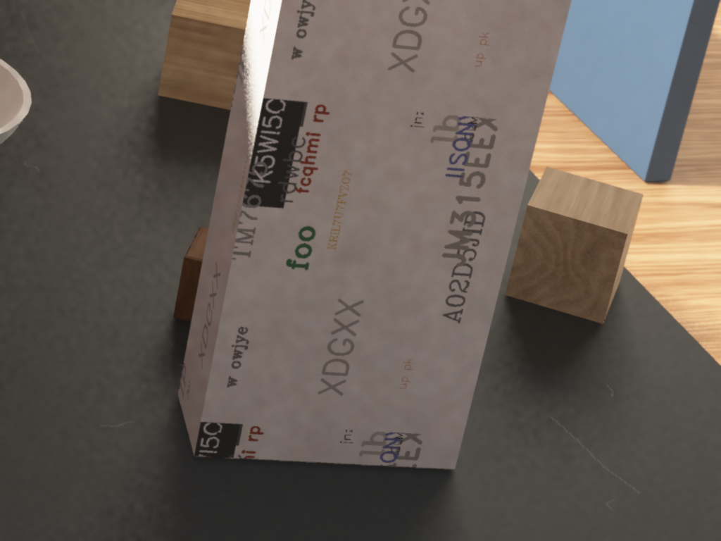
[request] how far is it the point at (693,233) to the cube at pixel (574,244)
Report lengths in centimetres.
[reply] 172.9
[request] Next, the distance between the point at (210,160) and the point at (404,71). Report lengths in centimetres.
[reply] 25.8
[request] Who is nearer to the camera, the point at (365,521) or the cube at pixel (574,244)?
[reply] point at (365,521)
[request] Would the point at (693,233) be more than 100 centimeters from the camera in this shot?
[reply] yes
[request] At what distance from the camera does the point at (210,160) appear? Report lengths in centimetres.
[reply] 100.5
